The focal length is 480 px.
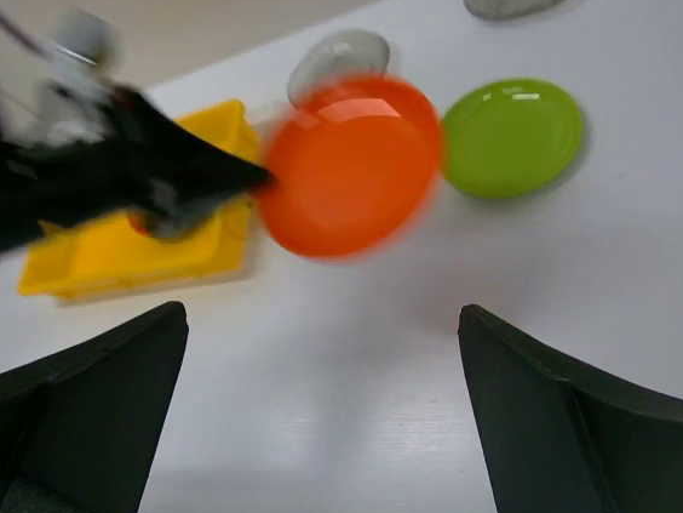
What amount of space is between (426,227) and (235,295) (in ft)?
0.81

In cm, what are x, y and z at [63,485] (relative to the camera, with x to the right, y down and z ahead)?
(-5.0, 4.1, 8.5)

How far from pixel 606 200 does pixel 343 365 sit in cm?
30.0

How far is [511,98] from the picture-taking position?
1.729 feet

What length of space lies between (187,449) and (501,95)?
0.53 m

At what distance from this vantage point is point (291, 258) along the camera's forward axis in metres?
0.57

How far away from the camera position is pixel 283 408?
49.8 centimetres

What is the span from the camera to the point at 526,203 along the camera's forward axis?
18.75 inches

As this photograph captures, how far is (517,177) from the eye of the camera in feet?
1.60

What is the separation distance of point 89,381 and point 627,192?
476 mm

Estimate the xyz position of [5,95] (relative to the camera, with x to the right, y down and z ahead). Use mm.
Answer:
(-659, -315, 915)

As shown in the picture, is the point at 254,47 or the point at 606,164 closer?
the point at 606,164

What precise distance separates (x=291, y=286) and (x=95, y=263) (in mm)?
366

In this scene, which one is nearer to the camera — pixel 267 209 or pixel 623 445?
pixel 623 445

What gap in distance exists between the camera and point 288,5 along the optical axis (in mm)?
717

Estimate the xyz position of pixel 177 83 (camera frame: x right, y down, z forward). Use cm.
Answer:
(-29.5, -31.2, 84.7)

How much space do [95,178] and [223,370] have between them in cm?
30.8

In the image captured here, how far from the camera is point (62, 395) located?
0.08m

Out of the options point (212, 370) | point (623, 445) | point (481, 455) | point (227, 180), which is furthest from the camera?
point (212, 370)

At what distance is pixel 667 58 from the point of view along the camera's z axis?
0.47 m

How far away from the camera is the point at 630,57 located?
1.612ft

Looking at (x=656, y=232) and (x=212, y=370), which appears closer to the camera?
(x=656, y=232)

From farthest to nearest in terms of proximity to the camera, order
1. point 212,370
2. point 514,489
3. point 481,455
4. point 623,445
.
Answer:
point 212,370, point 481,455, point 514,489, point 623,445
